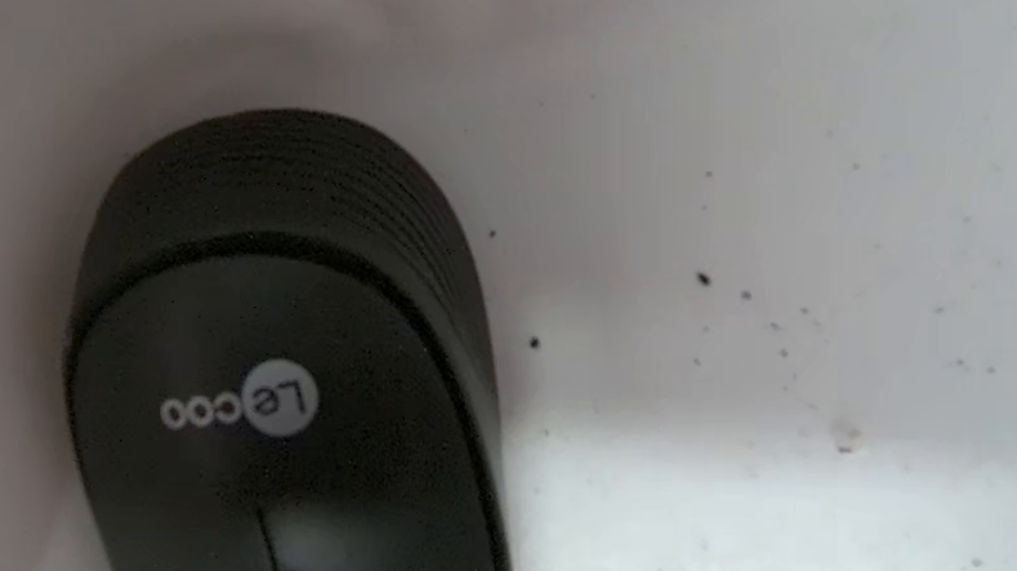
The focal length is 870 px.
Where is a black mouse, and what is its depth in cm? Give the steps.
Position in the image: (281, 401)
Opposite edges: (81, 469), (496, 432)
Apparent span = √((496 - 81)² + (469 - 432)²) = 417 px
Actual span ≈ 5.3 cm
Distance = focal length × actual span / apparent span = 870 × 5.3 / 417 = 11.1 cm
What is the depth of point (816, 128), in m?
0.119
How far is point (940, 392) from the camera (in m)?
0.124
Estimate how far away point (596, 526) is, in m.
0.134
